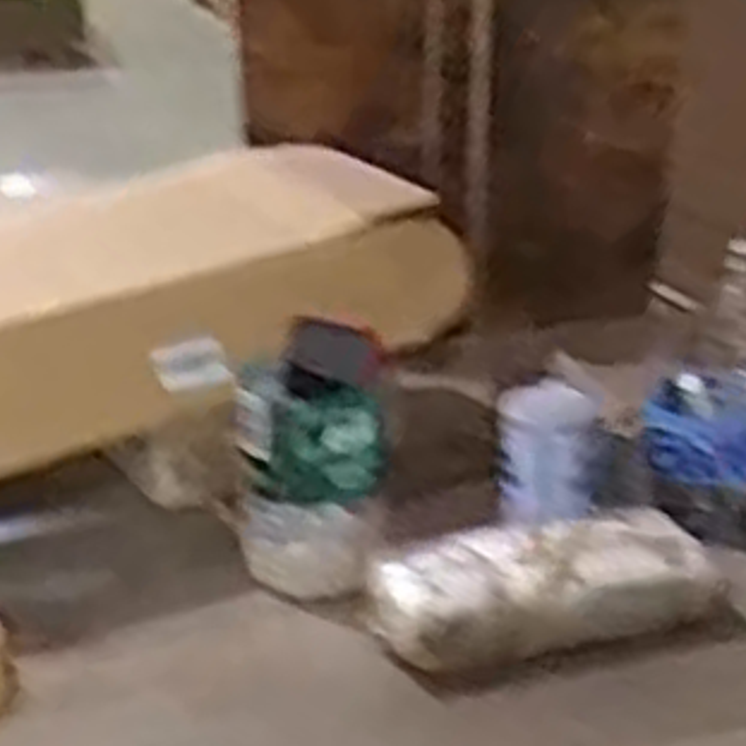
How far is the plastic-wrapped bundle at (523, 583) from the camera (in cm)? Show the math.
Edges: (370, 625), (706, 549)
Physical size ≈ 24.3 cm
Size in the image = √((706 − 370)² + (625 − 549)²) = 344 px
Focal length ≈ 1520 px
Depth = focal length × physical size ÷ size in the image = 1520 × 24.3 ÷ 344 = 107.4 cm
